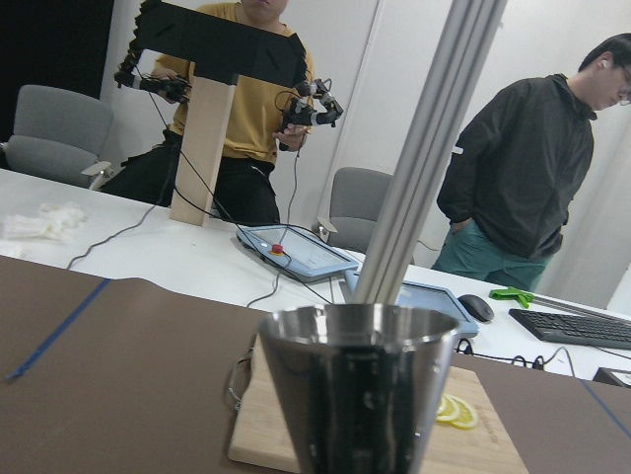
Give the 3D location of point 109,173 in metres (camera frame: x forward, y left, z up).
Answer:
(2.151, 0.967, 0.310)

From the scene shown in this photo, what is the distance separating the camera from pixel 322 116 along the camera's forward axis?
1.254 meters

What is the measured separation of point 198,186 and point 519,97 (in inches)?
42.02

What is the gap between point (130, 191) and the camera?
56.71 inches

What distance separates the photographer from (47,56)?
2.168 meters

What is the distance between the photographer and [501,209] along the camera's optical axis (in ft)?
5.175

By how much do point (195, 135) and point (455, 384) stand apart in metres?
0.912

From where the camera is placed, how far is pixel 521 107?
150.8 centimetres

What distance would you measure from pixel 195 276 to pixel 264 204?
57.4 centimetres

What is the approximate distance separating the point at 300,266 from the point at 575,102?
43.10 inches

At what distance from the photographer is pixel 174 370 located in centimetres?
53.8

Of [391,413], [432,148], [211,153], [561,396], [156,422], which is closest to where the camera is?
[391,413]

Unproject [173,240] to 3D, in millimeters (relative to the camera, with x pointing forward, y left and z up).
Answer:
(1155, 360, -2)

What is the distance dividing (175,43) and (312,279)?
0.680 m

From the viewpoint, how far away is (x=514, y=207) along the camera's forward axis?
1.559 metres

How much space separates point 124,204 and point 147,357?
0.858 meters

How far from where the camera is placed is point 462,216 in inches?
65.02

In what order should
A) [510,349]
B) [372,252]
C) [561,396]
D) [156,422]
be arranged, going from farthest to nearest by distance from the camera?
[510,349] > [561,396] > [372,252] > [156,422]

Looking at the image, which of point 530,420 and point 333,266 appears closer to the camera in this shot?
point 530,420

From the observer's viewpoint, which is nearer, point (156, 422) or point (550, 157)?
point (156, 422)

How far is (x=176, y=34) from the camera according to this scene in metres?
1.136

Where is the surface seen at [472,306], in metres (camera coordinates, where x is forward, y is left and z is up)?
(1.197, -0.409, -0.175)
